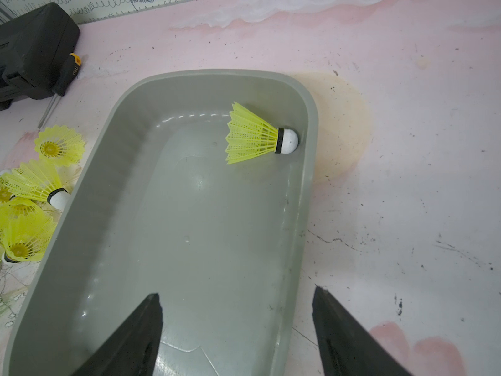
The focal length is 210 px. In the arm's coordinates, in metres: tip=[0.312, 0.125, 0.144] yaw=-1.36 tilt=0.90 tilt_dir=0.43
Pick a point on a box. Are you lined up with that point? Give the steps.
Box: at (213, 226)
Going straight down, the gripper lands at: (270, 292)
Gap right in the picture ~ -0.062 m
Gap up in the picture ~ 0.064 m
Picture right, in the arm's axes = (cos(yaw), sin(yaw)) = (cos(-1.36), sin(-1.36)) = (0.209, -0.978)
Picture up, in the arm's axes = (-sin(yaw), cos(yaw)) = (0.978, 0.209)
Move = gap right * picture right + gap up * picture up = -0.062 * (0.209, -0.978) + 0.064 * (0.978, 0.209) = (0.050, 0.074) m
Target = tip + move = (0.312, 0.125) + (0.050, 0.074) = (0.362, 0.199) m
Length of the move = sqrt(0.050**2 + 0.074**2) = 0.089 m
Lined up (within 0.02 m)? 0.089 >= 0.02, so no
